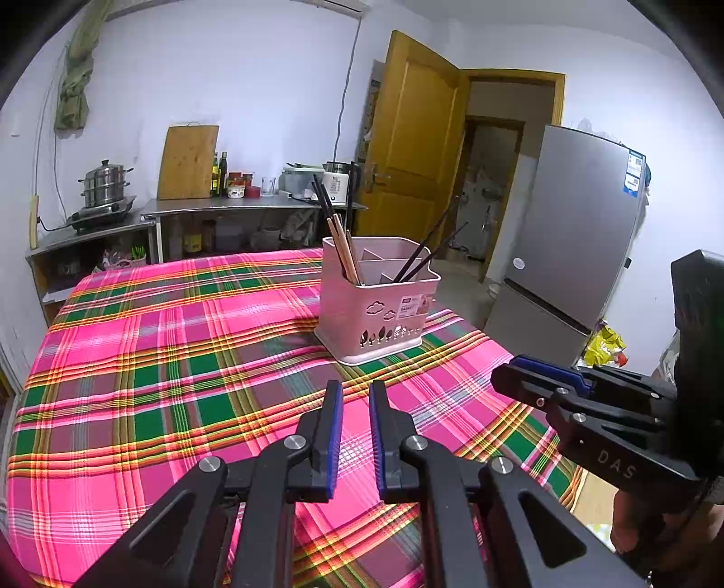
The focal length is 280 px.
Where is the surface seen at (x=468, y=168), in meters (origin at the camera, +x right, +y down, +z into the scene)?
(1.496, -2.024, 3.201)

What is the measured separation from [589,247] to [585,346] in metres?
0.443

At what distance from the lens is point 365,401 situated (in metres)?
0.303

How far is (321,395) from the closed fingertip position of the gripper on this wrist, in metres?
0.183

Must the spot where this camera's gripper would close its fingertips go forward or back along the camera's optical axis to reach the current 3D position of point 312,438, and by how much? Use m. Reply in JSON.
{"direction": "back", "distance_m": 0.047}

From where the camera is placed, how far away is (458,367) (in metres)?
0.385

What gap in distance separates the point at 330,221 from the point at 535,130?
3141 mm

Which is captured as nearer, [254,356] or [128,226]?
[254,356]

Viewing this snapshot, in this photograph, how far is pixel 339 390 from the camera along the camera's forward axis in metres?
0.112

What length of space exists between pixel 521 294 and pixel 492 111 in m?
2.724

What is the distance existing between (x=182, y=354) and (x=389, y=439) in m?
0.330

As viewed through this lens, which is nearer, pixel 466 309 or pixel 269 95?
pixel 269 95

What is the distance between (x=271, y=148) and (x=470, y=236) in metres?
3.077

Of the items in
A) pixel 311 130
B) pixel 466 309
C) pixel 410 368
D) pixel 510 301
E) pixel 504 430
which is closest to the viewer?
pixel 504 430

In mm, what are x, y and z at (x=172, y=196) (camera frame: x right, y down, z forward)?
(-1043, -671, 1189)

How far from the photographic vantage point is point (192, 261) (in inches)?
22.15

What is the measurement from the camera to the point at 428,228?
2.048 metres

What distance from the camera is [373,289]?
0.313 meters

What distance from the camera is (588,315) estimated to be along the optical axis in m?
0.836

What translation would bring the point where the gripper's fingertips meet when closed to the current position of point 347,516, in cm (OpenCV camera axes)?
(-0.9, 12.9, 5.4)

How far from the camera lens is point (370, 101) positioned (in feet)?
5.124

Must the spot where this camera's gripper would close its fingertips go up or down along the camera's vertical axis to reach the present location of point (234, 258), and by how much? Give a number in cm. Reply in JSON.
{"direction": "up", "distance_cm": 17.3}

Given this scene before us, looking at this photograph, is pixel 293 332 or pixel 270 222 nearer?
pixel 293 332

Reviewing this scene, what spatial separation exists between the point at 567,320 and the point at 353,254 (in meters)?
1.083

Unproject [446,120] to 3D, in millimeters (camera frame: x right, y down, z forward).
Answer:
(635, -1417, 1571)

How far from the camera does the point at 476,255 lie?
146.38 inches

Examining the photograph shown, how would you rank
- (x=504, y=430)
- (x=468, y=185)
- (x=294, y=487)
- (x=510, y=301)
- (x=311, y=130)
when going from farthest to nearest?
(x=468, y=185), (x=311, y=130), (x=510, y=301), (x=504, y=430), (x=294, y=487)
